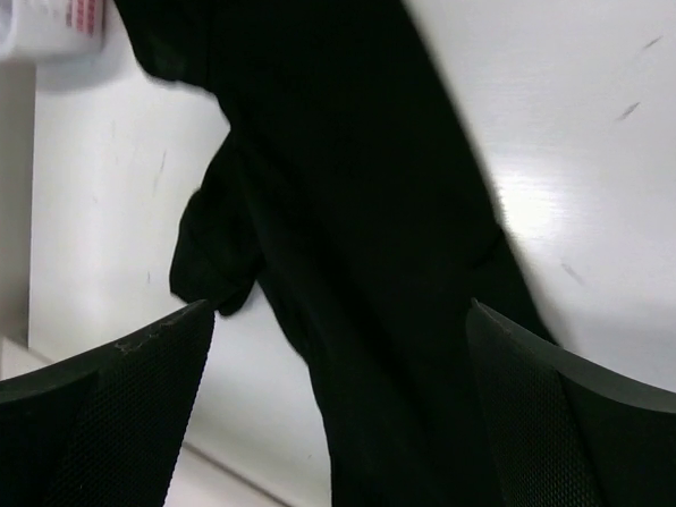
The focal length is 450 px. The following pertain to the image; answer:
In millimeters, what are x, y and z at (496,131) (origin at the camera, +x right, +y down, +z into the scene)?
(102, -79, 283)

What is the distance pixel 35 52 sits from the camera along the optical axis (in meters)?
0.493

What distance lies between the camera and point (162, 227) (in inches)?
19.41

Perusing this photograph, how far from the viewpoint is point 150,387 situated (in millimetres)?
107

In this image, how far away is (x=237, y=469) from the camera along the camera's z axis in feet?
1.431

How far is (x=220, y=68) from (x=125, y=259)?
0.272 m

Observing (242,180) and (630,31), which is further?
(242,180)

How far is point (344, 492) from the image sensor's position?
355 mm

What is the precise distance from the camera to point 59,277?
0.639 m

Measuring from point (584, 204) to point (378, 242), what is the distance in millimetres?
133

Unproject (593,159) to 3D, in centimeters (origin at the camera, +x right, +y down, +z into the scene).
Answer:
(14.9, -5.5, 25.2)

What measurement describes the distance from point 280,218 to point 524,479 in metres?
0.282

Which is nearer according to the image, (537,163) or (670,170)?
(670,170)

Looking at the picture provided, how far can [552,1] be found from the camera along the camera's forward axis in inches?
10.28

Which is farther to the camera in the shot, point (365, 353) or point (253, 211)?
point (253, 211)

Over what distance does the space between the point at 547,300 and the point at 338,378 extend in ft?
0.534

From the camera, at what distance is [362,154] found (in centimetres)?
32.0

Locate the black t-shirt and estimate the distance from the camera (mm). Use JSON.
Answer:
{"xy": [346, 210], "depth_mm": 330}
